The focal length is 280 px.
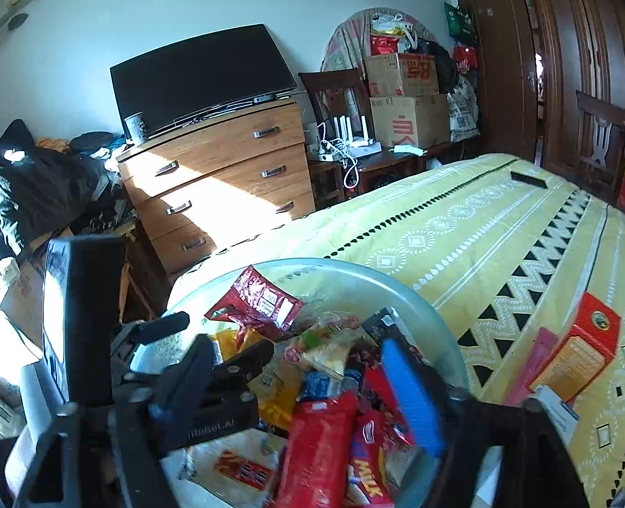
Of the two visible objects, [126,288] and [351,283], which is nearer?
[351,283]

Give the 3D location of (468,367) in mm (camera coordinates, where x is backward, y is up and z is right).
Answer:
(-324, -157, 223)

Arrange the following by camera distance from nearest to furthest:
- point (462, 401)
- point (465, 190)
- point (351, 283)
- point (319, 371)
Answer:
point (462, 401)
point (319, 371)
point (351, 283)
point (465, 190)

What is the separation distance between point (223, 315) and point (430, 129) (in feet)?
5.24

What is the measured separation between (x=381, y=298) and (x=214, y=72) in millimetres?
1280

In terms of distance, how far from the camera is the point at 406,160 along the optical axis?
142.1cm

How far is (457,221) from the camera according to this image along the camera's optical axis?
608 millimetres

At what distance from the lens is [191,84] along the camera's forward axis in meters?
1.01

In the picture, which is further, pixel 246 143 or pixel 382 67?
pixel 382 67

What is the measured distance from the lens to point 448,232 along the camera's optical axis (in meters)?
0.58

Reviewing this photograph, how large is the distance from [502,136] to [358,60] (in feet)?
4.77

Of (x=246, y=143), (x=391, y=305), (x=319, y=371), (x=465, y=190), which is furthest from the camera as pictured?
(x=246, y=143)

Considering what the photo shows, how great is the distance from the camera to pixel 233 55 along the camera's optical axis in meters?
1.07

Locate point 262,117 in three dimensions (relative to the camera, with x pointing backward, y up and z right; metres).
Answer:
(-1.009, 0.551, -0.196)

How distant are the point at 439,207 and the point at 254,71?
107.7 centimetres

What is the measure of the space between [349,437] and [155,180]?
105.7 centimetres

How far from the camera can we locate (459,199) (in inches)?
27.23

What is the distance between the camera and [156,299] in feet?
3.51

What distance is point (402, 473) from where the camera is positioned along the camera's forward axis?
157 mm

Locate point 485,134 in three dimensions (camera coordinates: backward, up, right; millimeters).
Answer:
(-2039, 1126, 1621)

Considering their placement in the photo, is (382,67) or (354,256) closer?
(354,256)

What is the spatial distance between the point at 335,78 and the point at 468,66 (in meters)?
1.29

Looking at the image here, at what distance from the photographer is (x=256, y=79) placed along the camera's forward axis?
112.0cm
